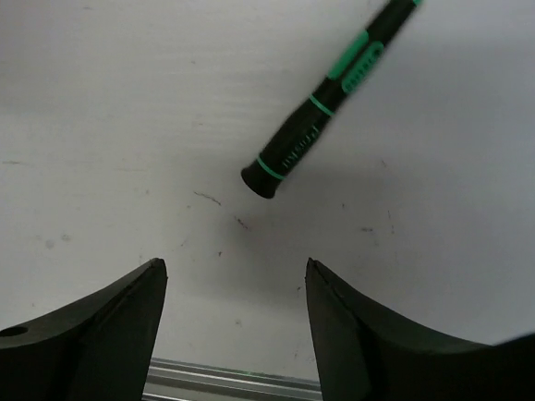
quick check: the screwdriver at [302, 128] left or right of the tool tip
Right, as far as I can tell.
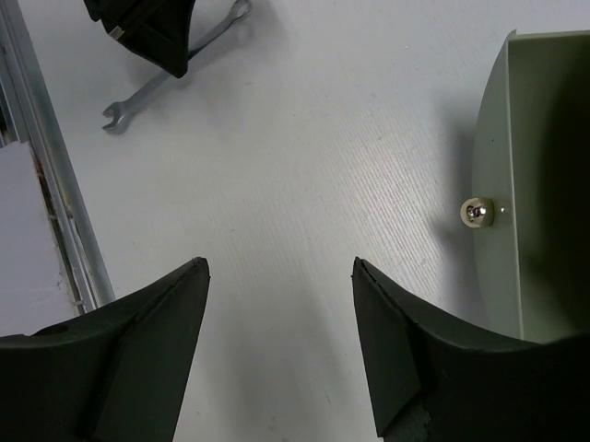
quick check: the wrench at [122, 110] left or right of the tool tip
Left, as far as I can tell.
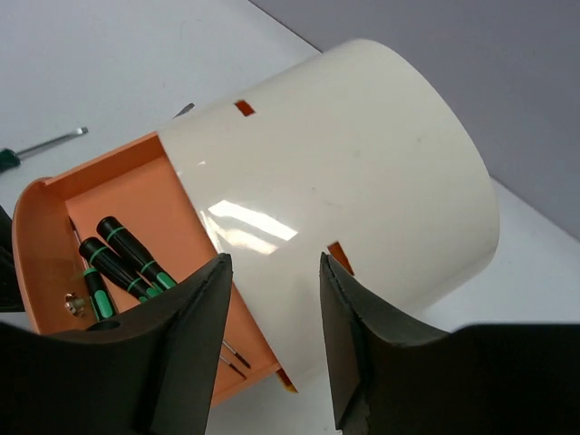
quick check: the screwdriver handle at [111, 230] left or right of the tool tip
Left, as far as I can tell.
